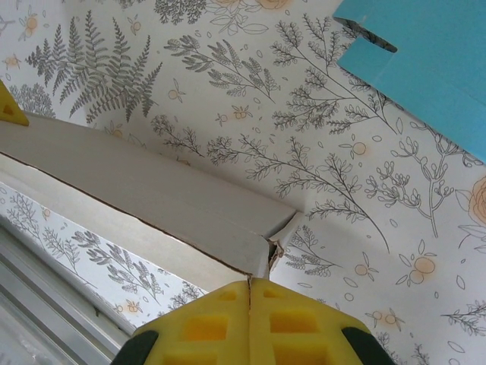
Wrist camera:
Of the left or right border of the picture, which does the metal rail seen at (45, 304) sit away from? right
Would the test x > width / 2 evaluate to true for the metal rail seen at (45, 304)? no
